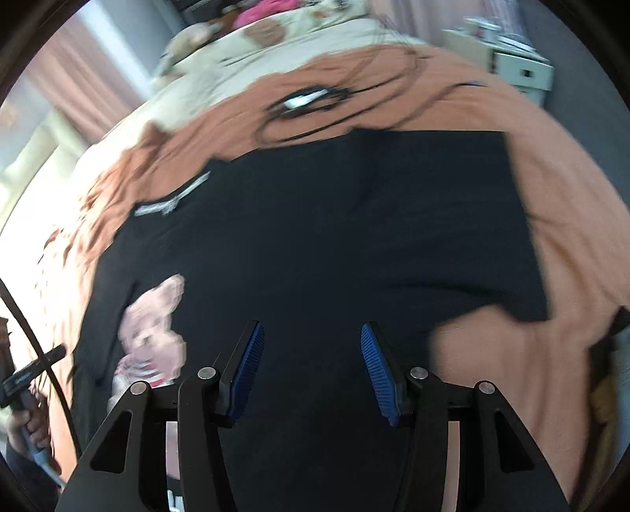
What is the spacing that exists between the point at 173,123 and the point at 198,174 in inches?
14.64

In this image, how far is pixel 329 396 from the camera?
0.563 feet

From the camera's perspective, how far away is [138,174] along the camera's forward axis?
43.5 centimetres

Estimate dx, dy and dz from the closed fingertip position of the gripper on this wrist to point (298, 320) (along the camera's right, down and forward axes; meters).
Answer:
(-0.016, 0.013, 0.084)

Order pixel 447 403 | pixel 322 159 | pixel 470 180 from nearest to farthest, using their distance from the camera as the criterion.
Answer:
pixel 447 403 < pixel 470 180 < pixel 322 159

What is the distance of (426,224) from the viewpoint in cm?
21.1

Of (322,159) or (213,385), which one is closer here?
(213,385)

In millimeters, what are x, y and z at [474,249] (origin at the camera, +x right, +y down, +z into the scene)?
(135, -12, 184)

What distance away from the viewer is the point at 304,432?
162 mm

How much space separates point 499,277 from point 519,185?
0.106m

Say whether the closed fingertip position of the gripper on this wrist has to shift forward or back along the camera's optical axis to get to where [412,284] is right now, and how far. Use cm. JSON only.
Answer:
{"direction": "forward", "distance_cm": 6.4}

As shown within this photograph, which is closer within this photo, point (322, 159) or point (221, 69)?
point (322, 159)

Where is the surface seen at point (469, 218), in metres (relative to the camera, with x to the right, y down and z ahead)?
(0.139, -0.040, 0.196)

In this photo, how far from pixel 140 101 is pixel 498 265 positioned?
1.706m

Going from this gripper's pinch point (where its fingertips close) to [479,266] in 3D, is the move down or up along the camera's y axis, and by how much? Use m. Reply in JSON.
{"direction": "up", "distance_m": 0.033}

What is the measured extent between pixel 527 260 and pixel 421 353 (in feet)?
0.396

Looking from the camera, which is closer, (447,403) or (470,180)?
(447,403)

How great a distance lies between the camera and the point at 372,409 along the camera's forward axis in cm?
15.6

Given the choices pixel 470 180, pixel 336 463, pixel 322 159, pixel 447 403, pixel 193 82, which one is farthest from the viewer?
pixel 193 82

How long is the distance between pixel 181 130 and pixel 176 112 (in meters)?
0.124

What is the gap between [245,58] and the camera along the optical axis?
2.599ft

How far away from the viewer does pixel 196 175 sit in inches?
14.17

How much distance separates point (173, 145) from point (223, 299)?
1.501 feet

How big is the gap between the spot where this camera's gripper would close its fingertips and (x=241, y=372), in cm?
5.7

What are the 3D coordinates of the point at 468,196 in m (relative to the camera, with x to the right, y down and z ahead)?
(0.146, -0.064, 0.203)

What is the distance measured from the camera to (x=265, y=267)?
9.90 inches

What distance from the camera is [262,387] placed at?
7.56 inches
